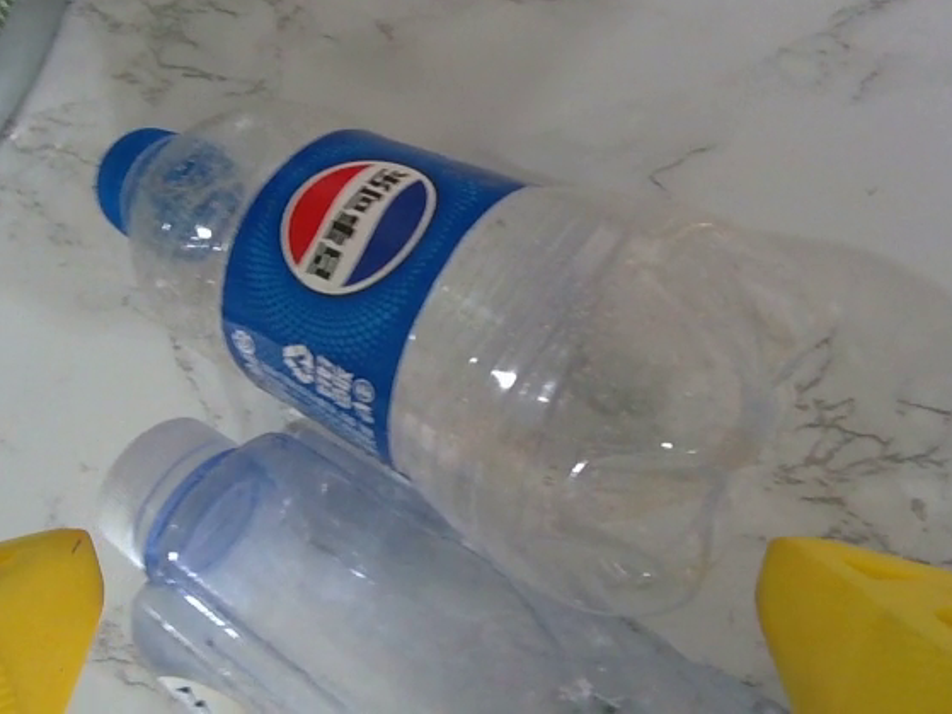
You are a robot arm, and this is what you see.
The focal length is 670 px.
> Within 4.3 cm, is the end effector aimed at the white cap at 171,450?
no
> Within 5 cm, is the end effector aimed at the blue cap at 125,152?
no
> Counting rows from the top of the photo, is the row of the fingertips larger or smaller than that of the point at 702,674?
smaller
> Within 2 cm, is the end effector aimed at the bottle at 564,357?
no
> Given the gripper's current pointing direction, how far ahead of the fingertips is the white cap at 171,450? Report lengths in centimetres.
about 4.5 cm
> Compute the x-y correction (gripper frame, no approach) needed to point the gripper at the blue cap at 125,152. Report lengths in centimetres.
left 7.4 cm, up 3.9 cm
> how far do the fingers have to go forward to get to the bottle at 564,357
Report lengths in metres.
about 0.007 m
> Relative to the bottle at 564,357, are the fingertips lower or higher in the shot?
lower
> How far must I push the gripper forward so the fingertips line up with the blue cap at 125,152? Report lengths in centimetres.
about 9.2 cm
